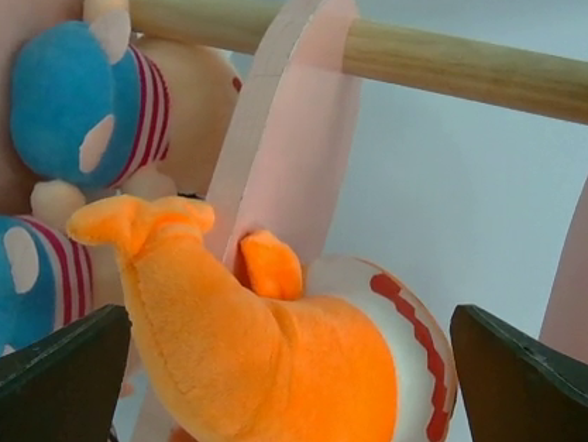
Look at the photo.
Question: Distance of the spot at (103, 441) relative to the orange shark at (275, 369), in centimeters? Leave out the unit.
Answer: 6.1

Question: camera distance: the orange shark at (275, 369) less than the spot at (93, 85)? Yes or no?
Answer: yes

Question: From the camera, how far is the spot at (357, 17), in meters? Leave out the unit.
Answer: 0.306

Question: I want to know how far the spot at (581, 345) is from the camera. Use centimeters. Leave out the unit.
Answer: 24.1

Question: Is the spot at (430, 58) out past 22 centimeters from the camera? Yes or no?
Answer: yes

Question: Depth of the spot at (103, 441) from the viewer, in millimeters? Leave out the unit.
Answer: 129

